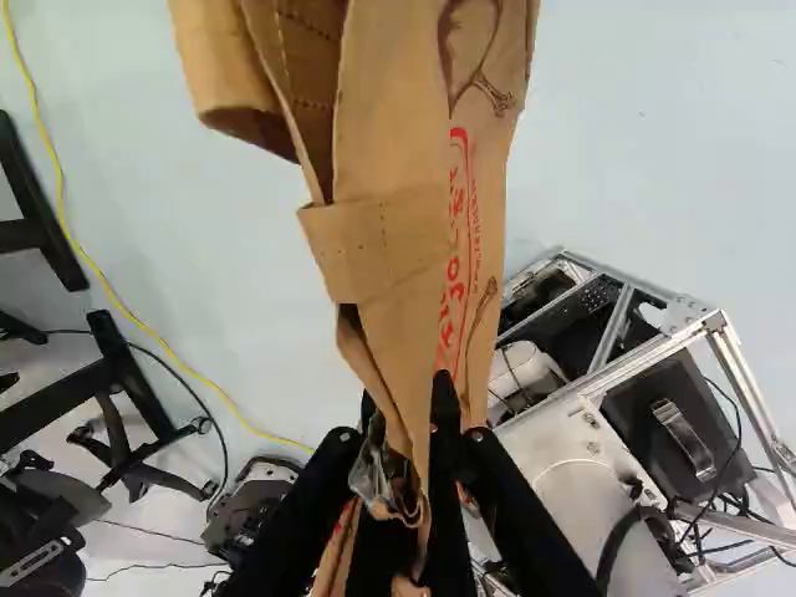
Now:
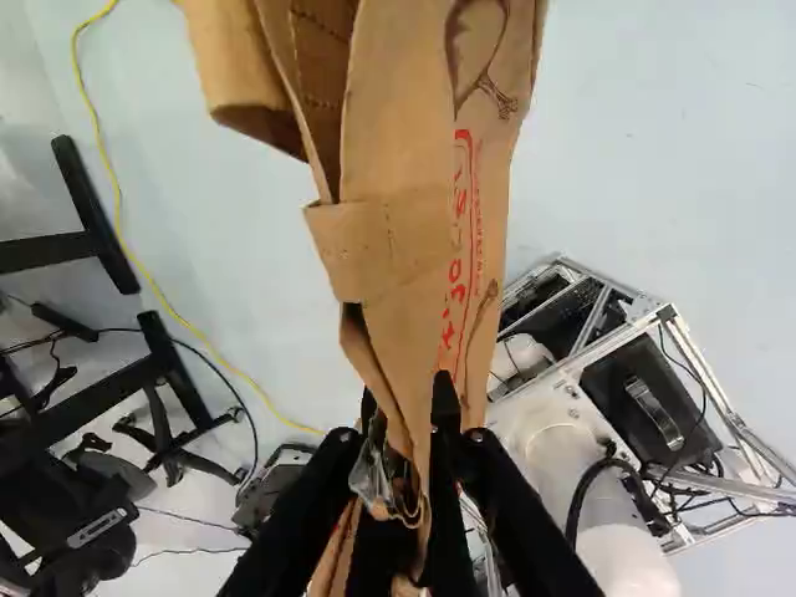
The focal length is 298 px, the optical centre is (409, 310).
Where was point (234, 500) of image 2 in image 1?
[203, 516]
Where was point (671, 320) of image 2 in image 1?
[719, 331]
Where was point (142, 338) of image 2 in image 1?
[92, 341]
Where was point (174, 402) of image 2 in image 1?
[132, 411]
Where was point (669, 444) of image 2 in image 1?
[698, 475]
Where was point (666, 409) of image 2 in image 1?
[699, 436]
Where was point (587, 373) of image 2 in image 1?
[609, 397]
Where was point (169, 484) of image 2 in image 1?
[132, 499]
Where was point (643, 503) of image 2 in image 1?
[670, 547]
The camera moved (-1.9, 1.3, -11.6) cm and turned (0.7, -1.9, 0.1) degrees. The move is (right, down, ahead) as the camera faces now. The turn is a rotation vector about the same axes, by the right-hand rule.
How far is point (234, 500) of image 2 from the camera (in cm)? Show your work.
Same point in image 1: (203, 516)
Lens distortion: small
Corrected for the turn = (203, 516) rotated by (-0.7, 1.9, -0.1) degrees = (216, 517)
Disparity in x = 216 - 234 = -18 px
Pixels from centre = 216 - 409 = -193 px
Depth = (focal length · move right - pixels from centre · move ahead) / disparity = (298 · (-1.9) - (-193) · (-11.6)) / (-18) = (-566.2 - 2238.8) / (-18) = -2805 / (-18) = 155.8 cm
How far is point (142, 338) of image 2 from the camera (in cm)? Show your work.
Same point in image 1: (92, 341)
Lens distortion: too large to triangulate
Depth by eye ≈ 126.5 cm
